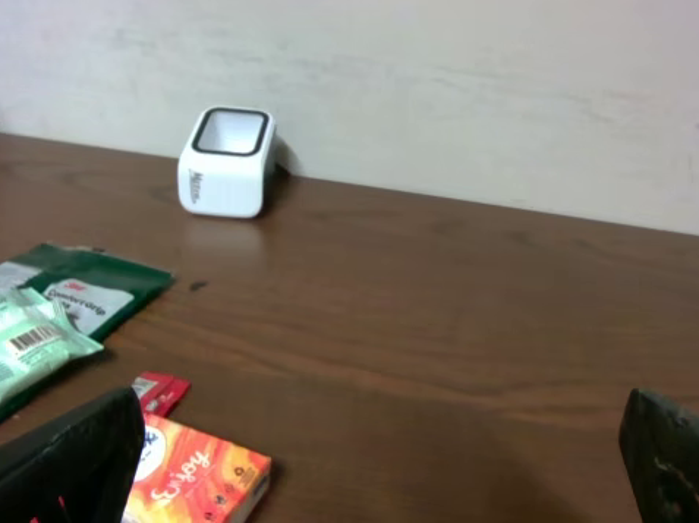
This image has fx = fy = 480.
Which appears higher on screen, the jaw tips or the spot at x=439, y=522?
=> the jaw tips
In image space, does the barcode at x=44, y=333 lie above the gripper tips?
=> yes
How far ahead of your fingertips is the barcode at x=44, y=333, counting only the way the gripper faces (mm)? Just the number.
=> 174
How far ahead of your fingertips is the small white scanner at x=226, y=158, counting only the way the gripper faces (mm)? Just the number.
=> 407
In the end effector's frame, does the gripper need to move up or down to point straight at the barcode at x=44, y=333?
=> down
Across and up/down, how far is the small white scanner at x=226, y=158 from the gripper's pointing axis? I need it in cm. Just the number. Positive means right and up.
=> -15.5, -3.8
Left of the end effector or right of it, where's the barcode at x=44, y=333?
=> left
